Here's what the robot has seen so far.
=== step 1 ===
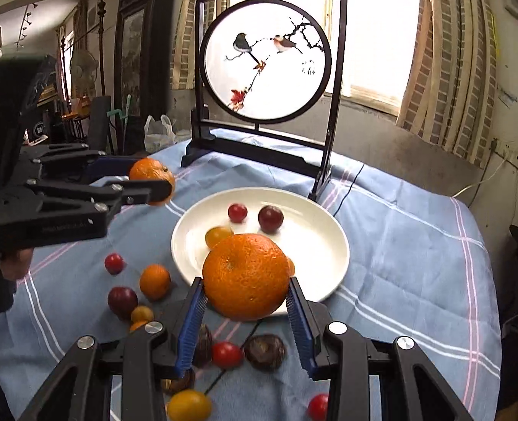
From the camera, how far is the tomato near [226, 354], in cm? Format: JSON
{"value_cm": 20}
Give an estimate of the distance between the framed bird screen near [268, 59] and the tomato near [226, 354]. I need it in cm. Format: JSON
{"value_cm": 51}
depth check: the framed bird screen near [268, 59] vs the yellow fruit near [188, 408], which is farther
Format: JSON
{"value": "framed bird screen"}
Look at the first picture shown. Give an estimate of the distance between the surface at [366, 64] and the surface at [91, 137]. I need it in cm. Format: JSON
{"value_cm": 219}
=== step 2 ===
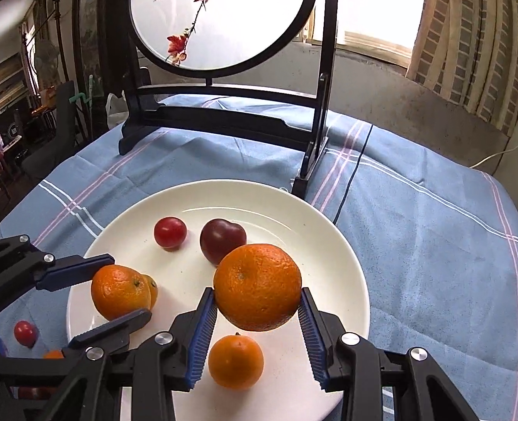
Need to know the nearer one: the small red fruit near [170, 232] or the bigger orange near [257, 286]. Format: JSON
{"value": "bigger orange"}
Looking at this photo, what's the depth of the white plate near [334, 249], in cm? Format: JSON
{"value_cm": 20}
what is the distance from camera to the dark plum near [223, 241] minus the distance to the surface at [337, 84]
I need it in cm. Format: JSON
{"value_cm": -64}
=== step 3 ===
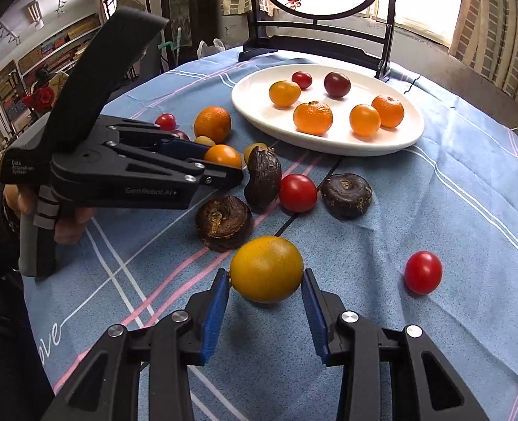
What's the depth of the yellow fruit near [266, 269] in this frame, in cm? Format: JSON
{"value_cm": 10}
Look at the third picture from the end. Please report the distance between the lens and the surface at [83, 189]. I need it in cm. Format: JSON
{"value_cm": 11}
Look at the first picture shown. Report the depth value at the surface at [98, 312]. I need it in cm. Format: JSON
{"value_cm": 23}
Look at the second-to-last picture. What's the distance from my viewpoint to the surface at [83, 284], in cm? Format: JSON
{"value_cm": 17}
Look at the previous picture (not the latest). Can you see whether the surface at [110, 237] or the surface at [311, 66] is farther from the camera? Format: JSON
{"value": "surface at [311, 66]"}
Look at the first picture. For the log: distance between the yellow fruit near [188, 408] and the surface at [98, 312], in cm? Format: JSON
{"value_cm": 18}
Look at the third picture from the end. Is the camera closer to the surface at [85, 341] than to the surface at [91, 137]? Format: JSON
{"value": true}
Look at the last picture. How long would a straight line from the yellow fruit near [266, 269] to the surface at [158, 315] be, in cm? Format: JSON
{"value_cm": 9}
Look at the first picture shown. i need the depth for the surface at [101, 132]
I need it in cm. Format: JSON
{"value_cm": 161}
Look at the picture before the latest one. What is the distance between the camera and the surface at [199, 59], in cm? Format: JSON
{"value_cm": 29}
